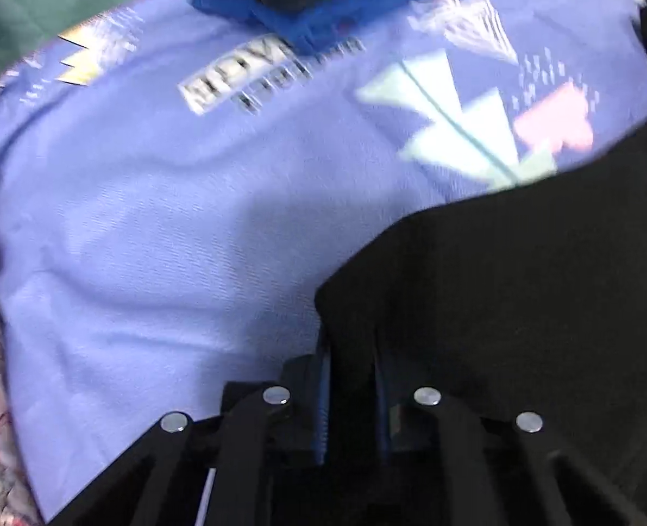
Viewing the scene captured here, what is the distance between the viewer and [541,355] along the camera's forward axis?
12.7 cm

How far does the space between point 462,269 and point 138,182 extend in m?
0.20

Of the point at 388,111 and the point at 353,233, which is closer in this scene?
the point at 353,233

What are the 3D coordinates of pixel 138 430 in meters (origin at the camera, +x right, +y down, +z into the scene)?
(-0.104, 0.093, 0.149)

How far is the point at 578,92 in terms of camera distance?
0.577ft

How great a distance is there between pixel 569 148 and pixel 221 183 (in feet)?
0.72

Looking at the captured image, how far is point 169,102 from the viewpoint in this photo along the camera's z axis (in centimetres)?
20.9

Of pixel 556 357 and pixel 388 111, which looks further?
pixel 388 111

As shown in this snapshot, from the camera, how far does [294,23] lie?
0.18 meters

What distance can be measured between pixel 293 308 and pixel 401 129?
4.74 inches

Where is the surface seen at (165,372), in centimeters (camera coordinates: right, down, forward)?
(-8.4, 5.8, 15.7)

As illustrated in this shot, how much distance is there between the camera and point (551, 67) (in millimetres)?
187

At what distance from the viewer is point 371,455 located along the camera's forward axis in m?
0.12

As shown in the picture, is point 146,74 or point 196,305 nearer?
point 196,305

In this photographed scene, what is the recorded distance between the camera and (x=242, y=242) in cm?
17.5

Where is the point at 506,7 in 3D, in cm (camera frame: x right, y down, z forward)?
(16.8, -24.1, 21.1)

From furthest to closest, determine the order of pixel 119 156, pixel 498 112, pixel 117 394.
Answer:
1. pixel 119 156
2. pixel 498 112
3. pixel 117 394

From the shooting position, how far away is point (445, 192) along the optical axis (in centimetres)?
16.7

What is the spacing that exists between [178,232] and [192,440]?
137 mm

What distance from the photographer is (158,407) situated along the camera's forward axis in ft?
0.50

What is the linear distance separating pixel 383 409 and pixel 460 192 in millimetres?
129

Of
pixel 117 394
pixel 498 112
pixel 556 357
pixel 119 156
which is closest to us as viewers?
pixel 556 357

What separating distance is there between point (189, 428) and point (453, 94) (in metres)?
0.23
